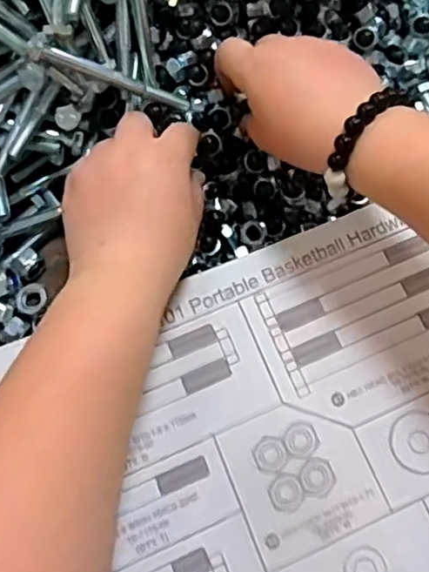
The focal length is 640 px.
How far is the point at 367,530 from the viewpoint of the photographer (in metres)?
0.346

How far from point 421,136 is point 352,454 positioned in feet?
0.563

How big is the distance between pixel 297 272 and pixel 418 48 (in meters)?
0.192

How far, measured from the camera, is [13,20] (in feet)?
1.176

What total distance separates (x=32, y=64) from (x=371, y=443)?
27.8cm

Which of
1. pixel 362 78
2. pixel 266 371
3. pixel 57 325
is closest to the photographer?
pixel 57 325

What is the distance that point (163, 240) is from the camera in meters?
0.327

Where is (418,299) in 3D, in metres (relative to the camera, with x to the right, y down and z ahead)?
(0.117, 0.006, 0.372)

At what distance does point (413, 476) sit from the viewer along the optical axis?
351 mm

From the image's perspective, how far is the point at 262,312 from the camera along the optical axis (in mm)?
374

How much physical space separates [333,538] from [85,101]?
27.9cm

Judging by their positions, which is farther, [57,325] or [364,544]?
[364,544]

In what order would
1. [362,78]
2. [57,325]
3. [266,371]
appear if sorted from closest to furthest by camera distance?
1. [57,325]
2. [362,78]
3. [266,371]

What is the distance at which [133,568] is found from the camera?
341 mm

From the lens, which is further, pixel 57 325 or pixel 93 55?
pixel 93 55

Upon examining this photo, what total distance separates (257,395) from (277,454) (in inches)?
1.21

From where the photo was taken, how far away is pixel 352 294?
1.232 ft

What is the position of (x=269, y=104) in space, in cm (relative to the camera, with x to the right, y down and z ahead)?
(2.9, -9.5, 32.2)

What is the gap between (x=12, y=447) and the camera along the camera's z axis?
0.259 meters

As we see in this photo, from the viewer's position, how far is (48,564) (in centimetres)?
24.7

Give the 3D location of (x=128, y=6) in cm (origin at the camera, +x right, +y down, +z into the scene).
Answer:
(-5.3, -17.1, 36.9)

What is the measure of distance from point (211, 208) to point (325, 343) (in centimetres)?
10.6

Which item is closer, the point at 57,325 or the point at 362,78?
the point at 57,325
